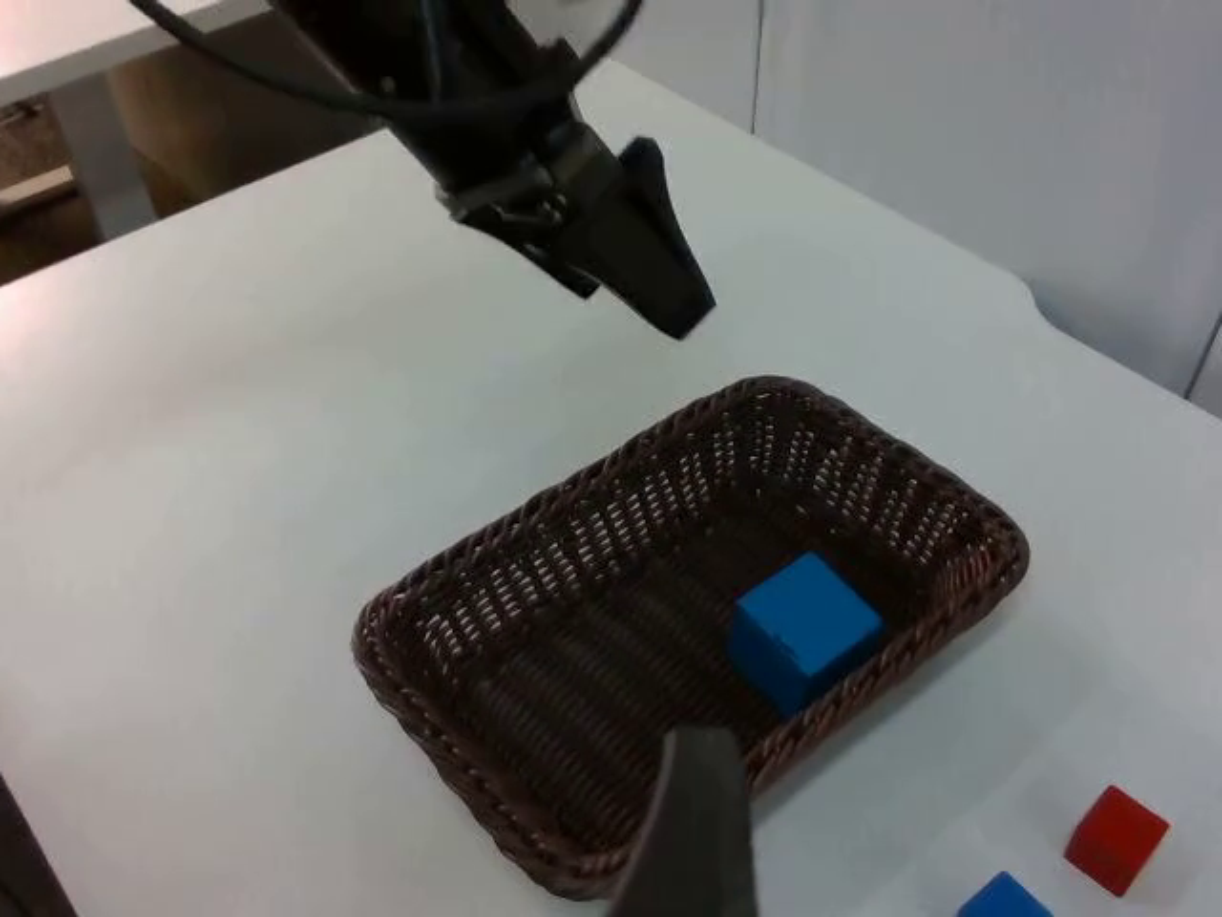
Input: I'm wondering whether the block near (804, 629) is less wide than 20 cm.
Output: Yes
Input: What's the distance to the block near (804, 629) from the camera position?
Output: 53.7 cm
Input: Looking at this photo, what's the depth of the small red cube near (1117, 835)?
Output: 50.4 cm
Input: In three-dimensional space, how far apart are the block near (804, 629) and the small red cube near (1117, 835)?
Output: 15.6 cm
